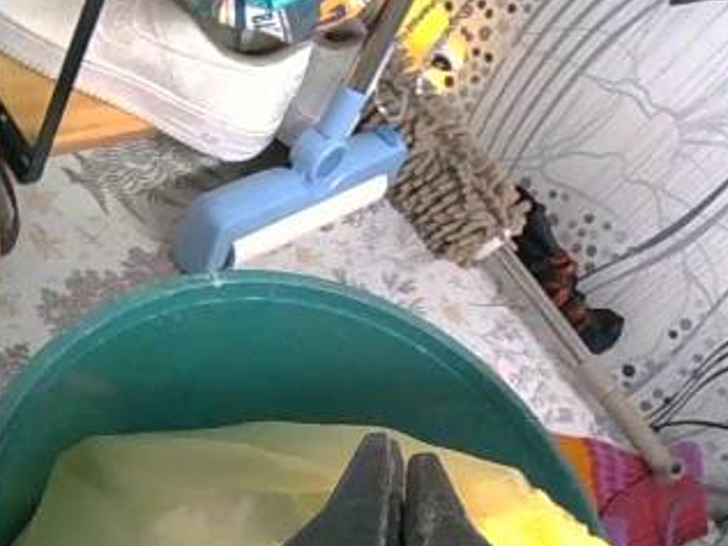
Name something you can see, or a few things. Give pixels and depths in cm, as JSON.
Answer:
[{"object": "bucket", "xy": [231, 344], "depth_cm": 35.8}]

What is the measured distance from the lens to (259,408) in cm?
39.0

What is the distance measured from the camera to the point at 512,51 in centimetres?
93.1

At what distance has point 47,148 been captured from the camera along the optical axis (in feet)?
2.081

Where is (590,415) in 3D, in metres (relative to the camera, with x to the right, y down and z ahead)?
(0.211, 0.133, 0.812)

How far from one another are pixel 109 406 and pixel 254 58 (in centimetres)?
38.0

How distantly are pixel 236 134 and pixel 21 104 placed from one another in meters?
0.151

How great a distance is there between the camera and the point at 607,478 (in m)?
0.770

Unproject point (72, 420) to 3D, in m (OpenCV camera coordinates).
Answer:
(-0.104, 0.053, 0.321)

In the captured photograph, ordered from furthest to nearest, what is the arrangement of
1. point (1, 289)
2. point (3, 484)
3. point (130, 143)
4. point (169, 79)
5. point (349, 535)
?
point (130, 143) → point (169, 79) → point (1, 289) → point (3, 484) → point (349, 535)

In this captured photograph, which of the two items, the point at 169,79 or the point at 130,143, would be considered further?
the point at 130,143

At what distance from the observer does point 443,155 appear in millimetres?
824

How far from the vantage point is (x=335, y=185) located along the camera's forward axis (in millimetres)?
733

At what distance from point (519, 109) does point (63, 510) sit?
28.70 inches

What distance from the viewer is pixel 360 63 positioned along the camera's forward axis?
0.666 metres

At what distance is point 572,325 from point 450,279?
0.496ft

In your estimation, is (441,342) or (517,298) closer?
(441,342)

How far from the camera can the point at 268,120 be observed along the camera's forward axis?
70.4 centimetres
